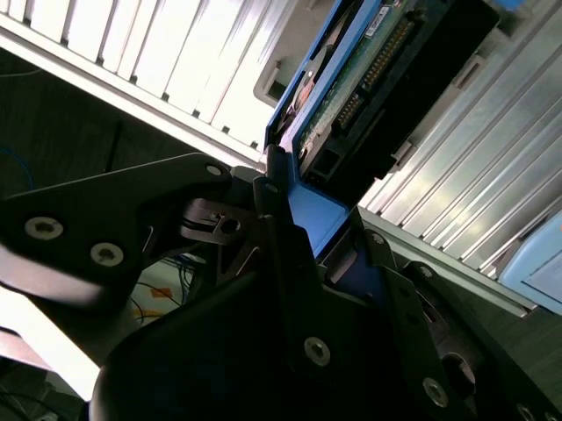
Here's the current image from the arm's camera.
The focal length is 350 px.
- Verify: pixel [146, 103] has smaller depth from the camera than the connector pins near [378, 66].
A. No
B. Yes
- A
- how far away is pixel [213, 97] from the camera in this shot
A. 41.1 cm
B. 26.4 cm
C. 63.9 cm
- A
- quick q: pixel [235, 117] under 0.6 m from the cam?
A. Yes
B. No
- A
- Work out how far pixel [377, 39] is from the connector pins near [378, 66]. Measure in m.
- 0.013 m.
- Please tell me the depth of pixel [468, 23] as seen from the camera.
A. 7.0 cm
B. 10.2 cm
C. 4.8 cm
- B
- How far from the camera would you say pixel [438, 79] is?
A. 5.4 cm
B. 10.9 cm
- B
